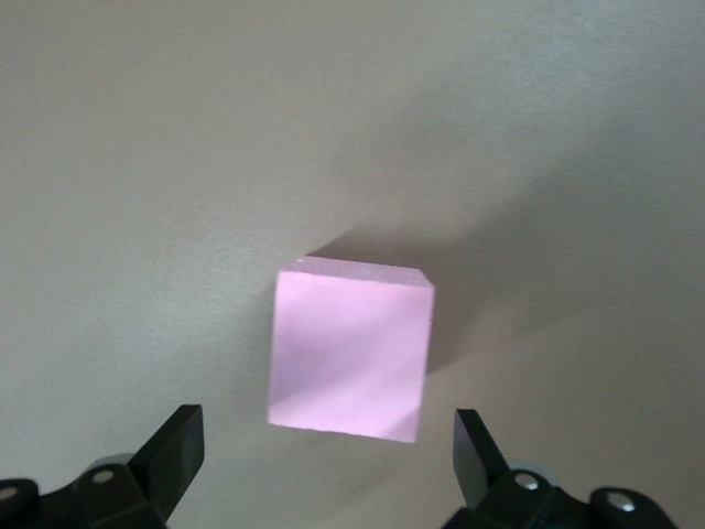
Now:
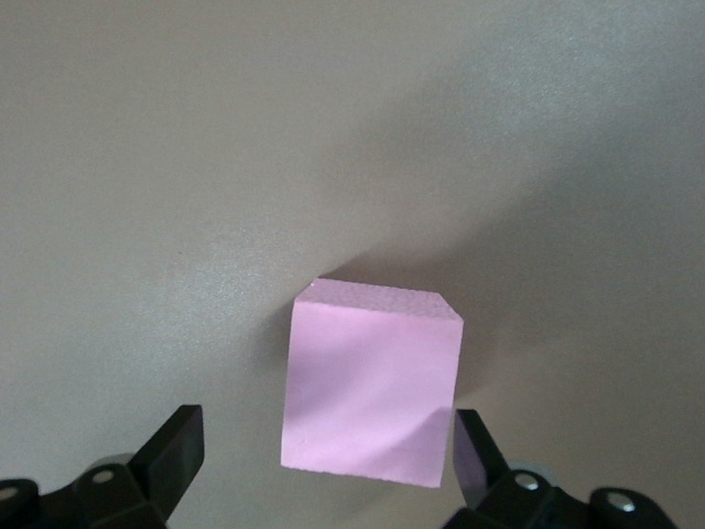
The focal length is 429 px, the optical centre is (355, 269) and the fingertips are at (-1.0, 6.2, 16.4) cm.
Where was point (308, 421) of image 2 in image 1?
[293, 382]
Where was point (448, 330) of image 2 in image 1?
[421, 296]
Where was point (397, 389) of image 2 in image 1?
[373, 352]
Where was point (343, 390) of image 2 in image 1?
[324, 353]
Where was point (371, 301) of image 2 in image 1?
[352, 272]
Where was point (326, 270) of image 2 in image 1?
[314, 248]
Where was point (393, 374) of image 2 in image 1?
[370, 338]
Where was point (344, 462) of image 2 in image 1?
[326, 419]
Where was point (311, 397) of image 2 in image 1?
[295, 359]
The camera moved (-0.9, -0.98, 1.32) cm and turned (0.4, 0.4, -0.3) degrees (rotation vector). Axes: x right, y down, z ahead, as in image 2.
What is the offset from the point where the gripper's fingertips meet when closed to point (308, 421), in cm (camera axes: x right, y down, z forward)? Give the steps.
Same point in image 1: (293, 382)
Lens distortion: small
With the camera's turn undone = (293, 382) rotated by (-0.4, -0.4, 0.3) degrees = (289, 385)
Parallax in y = 385 − 421 = -36 px
Pixels from centre = 385 − 269 = 116 px
Depth = (focal length × move down − pixels from centre × move ahead) ÷ parallax = (429 × (-0.98) − 116 × 1.32) ÷ (-36) = (-420.42 − 153.12) ÷ (-36) = -573.54 ÷ (-36) = 15.9 cm
Right of the camera = (x − centre x) × depth ÷ focal length = (308 − 355) × 15.9 ÷ 429 = -1.7 cm
Down from the camera = (y − centre y) × depth ÷ focal length = (421 − 269) × 15.9 ÷ 429 = 5.6 cm
From the fingertips = (right, down, depth) − fingertips = (-1.7, 5.6, 15.9) − (-1.0, 6.2, 16.4) = (-0.7, -0.6, -0.5) cm
Between the fingers? yes
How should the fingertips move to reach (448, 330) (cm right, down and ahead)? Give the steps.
Same point in image 1: (421, 296)
Lens distortion: small
With the camera's turn undone = (421, 296) rotated by (-0.4, -0.4, 0.3) degrees = (418, 299)
Parallax in y = 299 − 330 = -31 px
Pixels from centre = 299 − 269 = 30 px
Depth = (focal length × move down − pixels from centre × move ahead) ÷ parallax = (429 × (-0.98) − 30 × 1.32) ÷ (-31) = (-420.42 − 39.6) ÷ (-31) = -460.02 ÷ (-31) = 14.8 cm
Right of the camera = (x − centre x) × depth ÷ focal length = (448 − 355) × 14.8 ÷ 429 = 3.2 cm
Down from the camera = (y − centre y) × depth ÷ focal length = (330 − 269) × 14.8 ÷ 429 = 2.1 cm
From the fingertips = (right, down, depth) − fingertips = (3.2, 2.1, 14.8) − (-1.0, 6.2, 16.4) = (4.2, -4.1, -1.6) cm
Between the fingers? no
